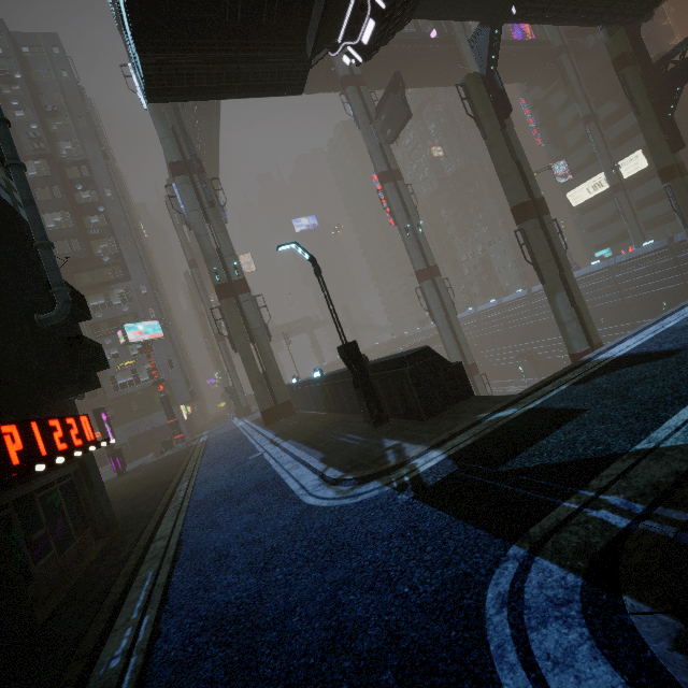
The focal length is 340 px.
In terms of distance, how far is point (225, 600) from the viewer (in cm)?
489

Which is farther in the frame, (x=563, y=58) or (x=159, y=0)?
(x=563, y=58)

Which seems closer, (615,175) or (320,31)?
(320,31)

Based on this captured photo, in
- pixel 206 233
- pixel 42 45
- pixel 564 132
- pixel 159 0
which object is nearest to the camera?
pixel 159 0

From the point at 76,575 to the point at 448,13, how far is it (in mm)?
26791

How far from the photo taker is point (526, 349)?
56188 mm

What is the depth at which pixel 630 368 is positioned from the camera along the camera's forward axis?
26.2 feet

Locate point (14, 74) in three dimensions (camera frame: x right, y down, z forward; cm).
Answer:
(-3532, -2887, 3688)

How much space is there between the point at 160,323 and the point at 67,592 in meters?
28.7

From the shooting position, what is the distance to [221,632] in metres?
4.23

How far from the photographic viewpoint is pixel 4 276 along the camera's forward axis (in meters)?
5.88

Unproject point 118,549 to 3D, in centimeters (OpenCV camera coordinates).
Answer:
(-575, 526, 879)

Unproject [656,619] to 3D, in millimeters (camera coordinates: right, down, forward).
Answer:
(2294, 2026, 2527)

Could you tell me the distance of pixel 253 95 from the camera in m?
13.6

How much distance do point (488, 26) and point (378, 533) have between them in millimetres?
24824

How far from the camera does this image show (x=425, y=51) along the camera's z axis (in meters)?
36.1

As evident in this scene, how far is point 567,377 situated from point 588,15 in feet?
78.2

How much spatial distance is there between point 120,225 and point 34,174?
873cm

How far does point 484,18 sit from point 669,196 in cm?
1865

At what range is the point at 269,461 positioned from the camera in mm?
12453

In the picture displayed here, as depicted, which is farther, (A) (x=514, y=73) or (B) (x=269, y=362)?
(A) (x=514, y=73)

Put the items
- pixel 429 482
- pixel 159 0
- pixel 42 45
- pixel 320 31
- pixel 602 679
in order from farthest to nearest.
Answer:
pixel 42 45
pixel 320 31
pixel 159 0
pixel 429 482
pixel 602 679

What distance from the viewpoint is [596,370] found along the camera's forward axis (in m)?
8.76
